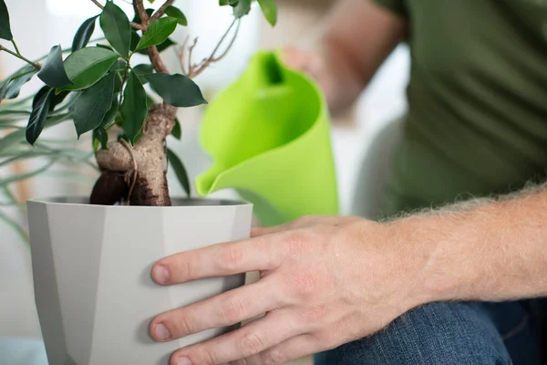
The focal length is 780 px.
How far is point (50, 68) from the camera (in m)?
0.447
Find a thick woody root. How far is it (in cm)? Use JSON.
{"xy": [137, 165], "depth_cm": 54.3}
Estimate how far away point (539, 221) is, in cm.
59.9
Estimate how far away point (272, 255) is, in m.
0.516
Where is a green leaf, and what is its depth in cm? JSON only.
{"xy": [133, 108], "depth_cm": 48.7}
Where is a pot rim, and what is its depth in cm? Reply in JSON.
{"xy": [174, 203], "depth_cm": 61.7}
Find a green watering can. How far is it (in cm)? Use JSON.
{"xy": [271, 143], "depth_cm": 79.0}
